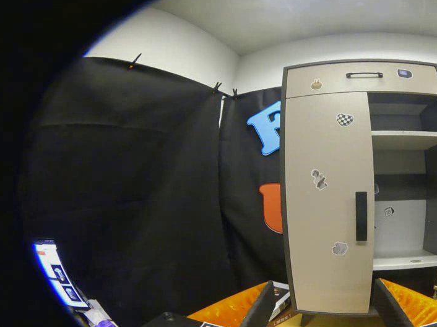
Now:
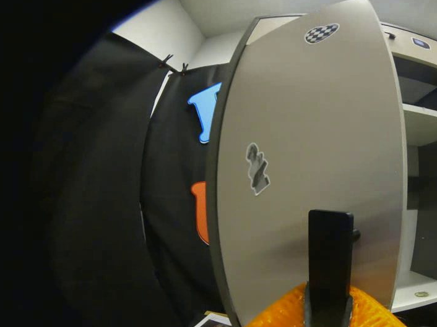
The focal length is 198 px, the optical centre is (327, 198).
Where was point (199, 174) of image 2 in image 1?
[264, 178]
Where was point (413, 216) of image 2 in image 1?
[422, 205]
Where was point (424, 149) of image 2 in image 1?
[428, 152]
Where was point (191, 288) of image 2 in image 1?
[254, 263]
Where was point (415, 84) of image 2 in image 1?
[409, 106]
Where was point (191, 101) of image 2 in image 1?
[249, 122]
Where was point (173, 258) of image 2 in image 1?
[243, 241]
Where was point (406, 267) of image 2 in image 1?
[419, 246]
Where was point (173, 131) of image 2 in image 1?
[239, 147]
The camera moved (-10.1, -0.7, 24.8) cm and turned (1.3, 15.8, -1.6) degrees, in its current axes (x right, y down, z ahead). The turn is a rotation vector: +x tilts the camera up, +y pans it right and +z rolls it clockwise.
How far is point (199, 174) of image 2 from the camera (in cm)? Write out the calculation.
Match in image 1: (264, 178)
Lens distortion: too large to triangulate
Estimated depth: about 65.7 cm
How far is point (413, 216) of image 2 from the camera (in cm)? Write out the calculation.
Match in image 1: (422, 205)
Lens distortion: too large to triangulate
Estimated depth: about 58.5 cm
